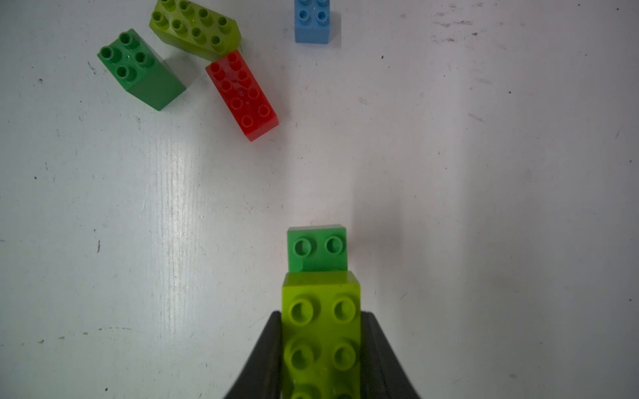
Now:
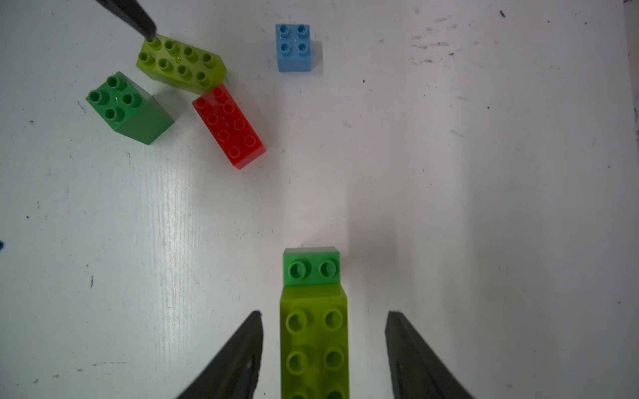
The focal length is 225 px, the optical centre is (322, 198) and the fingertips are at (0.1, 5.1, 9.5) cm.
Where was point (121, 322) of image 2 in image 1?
[127, 288]
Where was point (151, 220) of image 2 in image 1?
[159, 188]
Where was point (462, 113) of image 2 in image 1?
[481, 97]
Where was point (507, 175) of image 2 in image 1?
[522, 164]
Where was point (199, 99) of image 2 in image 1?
[213, 64]
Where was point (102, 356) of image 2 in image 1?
[107, 321]
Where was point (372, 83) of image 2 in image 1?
[391, 60]
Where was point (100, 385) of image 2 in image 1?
[105, 349]
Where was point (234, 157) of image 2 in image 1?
[247, 126]
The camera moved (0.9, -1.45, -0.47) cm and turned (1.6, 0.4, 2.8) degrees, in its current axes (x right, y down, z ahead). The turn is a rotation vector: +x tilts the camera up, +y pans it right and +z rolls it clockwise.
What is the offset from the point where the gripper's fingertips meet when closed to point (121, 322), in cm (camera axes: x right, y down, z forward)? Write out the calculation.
In image 1: (127, 288)
Lens distortion: small, but non-square pixels can throw off triangulation
Depth: about 19.9 cm
Right of the camera: about -17.9 cm
Down from the camera: about 10.3 cm
Offset = (right, down, depth) - fingertips = (-17.9, 10.3, 19.9) - (0.1, 5.1, 9.5) = (-18.0, 5.2, 10.4) cm
Is that point where the fingertips would close? no
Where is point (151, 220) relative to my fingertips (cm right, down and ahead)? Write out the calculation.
In image 1: (159, 188)
Lens distortion: small, but non-square pixels can throw off triangulation
Depth: about 20.6 cm
Right of the camera: about -15.8 cm
Down from the camera: about 1.9 cm
Offset = (right, down, depth) - fingertips = (-15.8, 1.9, 20.6) - (0.1, 5.1, 9.5) = (-15.9, -3.2, 11.1) cm
Is that point where the fingertips would close? no
